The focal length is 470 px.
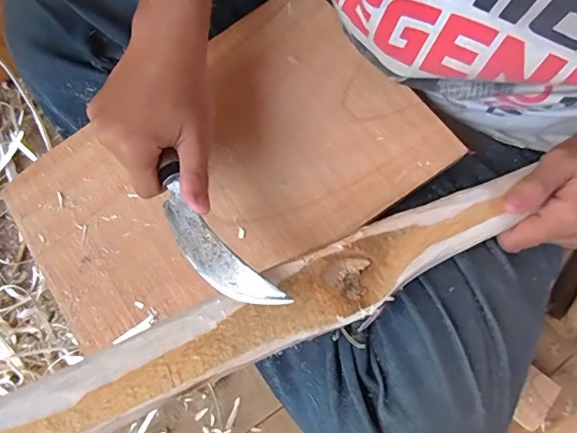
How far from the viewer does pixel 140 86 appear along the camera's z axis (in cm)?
30.1

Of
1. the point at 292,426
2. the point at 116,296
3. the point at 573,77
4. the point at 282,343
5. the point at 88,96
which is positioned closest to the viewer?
the point at 282,343

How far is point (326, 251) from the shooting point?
0.30 metres

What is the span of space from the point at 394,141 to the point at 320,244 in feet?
0.33

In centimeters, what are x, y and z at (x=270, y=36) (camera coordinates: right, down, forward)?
(-1.7, -15.6, 40.3)

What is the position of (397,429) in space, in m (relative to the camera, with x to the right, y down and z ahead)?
(0.065, 0.132, 0.321)

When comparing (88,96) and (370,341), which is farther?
(88,96)

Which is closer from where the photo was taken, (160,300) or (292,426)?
(160,300)

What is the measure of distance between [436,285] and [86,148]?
29.5 centimetres

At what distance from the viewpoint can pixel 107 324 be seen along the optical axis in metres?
0.35

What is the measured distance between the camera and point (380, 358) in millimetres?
340

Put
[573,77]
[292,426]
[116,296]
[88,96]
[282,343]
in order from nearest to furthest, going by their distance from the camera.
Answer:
[282,343] < [573,77] < [116,296] < [88,96] < [292,426]

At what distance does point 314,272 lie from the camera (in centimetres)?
29.5

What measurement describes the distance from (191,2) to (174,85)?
0.196 ft

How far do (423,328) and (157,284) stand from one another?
19.3 cm

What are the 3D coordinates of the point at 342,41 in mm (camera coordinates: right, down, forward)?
(43, -148, 401)

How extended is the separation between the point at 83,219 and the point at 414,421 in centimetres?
27.8

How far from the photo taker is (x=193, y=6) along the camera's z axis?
0.31 metres

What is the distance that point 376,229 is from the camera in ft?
1.05

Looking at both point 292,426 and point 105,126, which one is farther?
point 292,426

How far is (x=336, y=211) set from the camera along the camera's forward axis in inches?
14.62

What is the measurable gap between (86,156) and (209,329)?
20.7 cm

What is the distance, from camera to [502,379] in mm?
349
